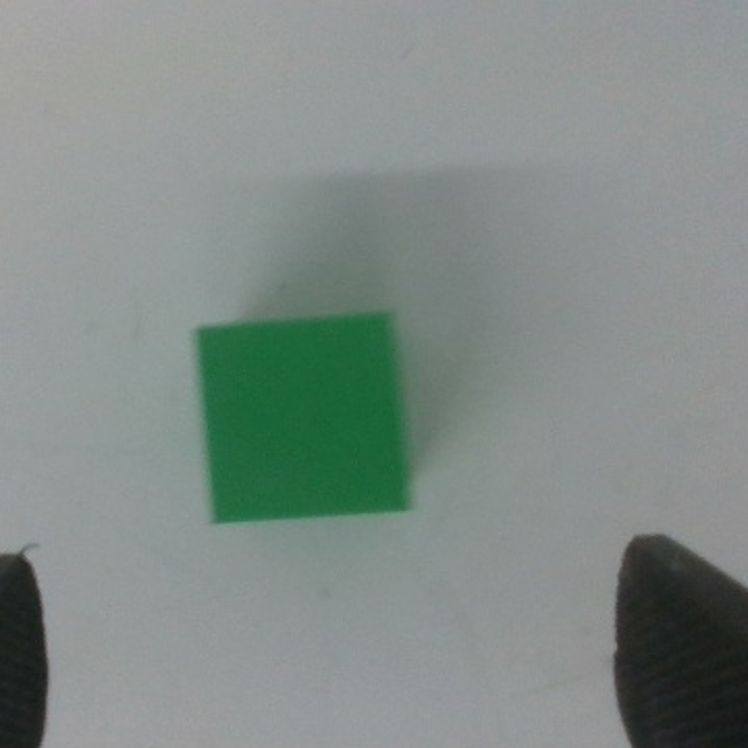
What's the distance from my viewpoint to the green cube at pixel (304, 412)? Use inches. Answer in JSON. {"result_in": 8.8}
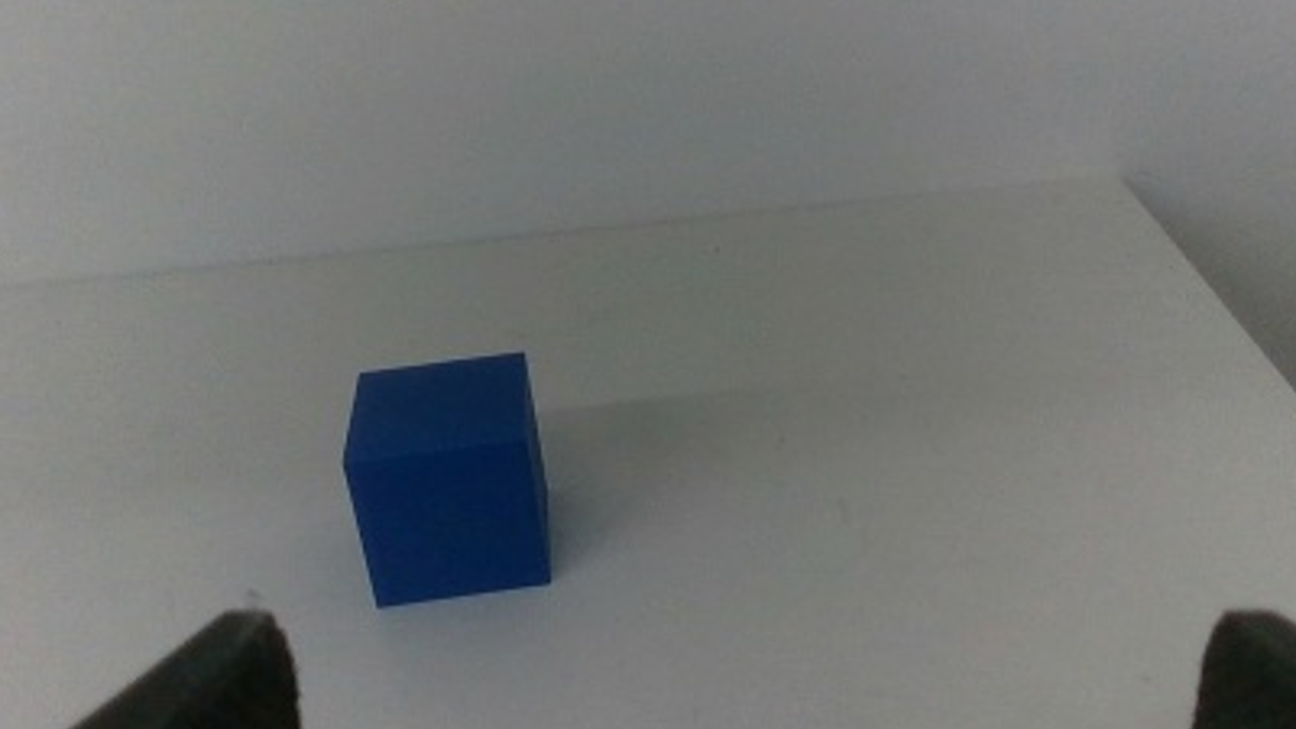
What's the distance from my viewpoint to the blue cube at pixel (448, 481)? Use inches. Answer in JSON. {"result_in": 15.6}
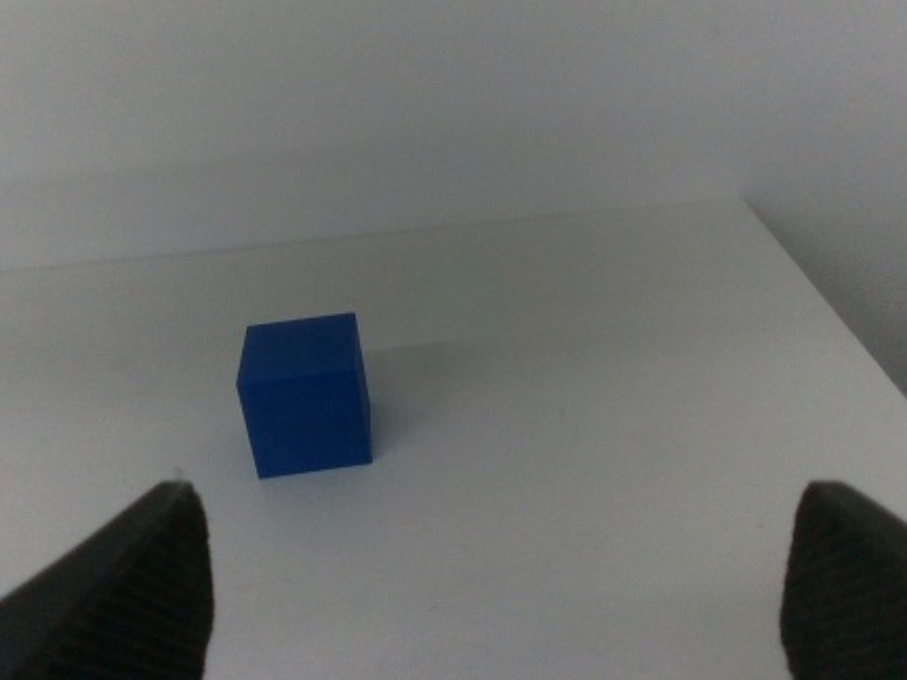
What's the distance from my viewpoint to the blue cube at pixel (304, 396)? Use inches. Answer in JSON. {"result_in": 15.6}
